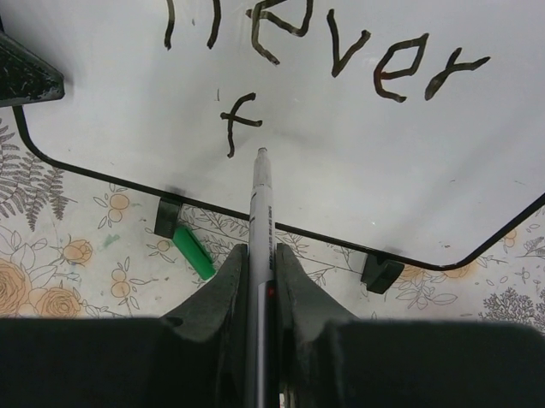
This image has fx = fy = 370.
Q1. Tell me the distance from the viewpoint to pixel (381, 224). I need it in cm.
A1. Close to 23.7 centimeters.

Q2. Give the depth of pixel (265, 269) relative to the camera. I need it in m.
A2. It's roughly 0.126 meters from the lens.

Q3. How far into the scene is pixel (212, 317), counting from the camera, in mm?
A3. 76 millimeters, roughly.

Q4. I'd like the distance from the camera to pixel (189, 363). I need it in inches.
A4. It's 1.9 inches away.

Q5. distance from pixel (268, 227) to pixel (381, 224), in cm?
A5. About 11.8 centimeters.

